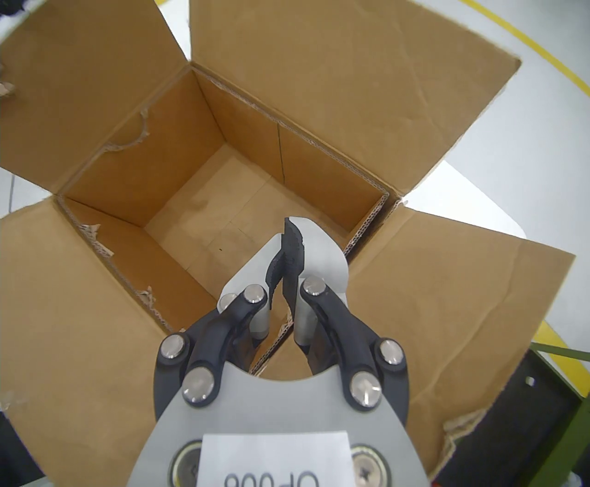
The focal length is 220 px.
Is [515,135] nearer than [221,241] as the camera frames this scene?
No

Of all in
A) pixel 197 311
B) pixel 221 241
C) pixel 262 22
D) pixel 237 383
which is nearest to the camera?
pixel 237 383

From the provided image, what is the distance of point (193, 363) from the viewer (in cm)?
6.2

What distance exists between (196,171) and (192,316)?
26.5 centimetres

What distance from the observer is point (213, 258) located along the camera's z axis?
367 millimetres

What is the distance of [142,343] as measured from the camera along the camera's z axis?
183mm

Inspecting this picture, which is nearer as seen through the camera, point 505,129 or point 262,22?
point 262,22

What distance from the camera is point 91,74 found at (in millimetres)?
203

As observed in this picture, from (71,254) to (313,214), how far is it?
31.2 centimetres

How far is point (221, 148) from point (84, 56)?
0.766 ft

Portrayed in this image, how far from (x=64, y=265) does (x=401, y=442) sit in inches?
11.30

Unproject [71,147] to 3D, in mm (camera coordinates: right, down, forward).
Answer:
(-240, -97, 225)

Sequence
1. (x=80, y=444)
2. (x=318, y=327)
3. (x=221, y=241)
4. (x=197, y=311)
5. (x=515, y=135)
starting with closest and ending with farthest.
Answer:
(x=318, y=327)
(x=80, y=444)
(x=197, y=311)
(x=221, y=241)
(x=515, y=135)

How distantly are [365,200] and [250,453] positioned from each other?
242 millimetres

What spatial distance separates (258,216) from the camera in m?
0.38

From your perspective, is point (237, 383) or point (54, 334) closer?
point (237, 383)

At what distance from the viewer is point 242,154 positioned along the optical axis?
408 millimetres

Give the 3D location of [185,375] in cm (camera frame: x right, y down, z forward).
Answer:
(-3.1, 4.2, 6.4)

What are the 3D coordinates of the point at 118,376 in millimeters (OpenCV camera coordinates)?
(-137, 113, 167)

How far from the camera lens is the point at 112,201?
30.2cm

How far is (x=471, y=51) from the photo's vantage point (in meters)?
0.13

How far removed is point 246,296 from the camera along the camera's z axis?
82 mm

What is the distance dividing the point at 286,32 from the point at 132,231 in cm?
33.3
